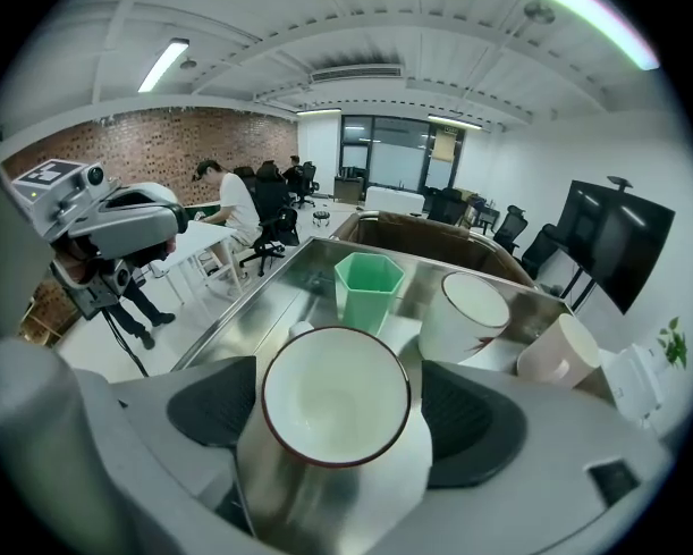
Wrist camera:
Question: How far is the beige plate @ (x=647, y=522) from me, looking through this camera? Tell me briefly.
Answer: I can't see the beige plate here.

Question: distance between point (x=380, y=145) and point (x=197, y=203)? Tell me briefly.
Answer: roughly 4.71 m

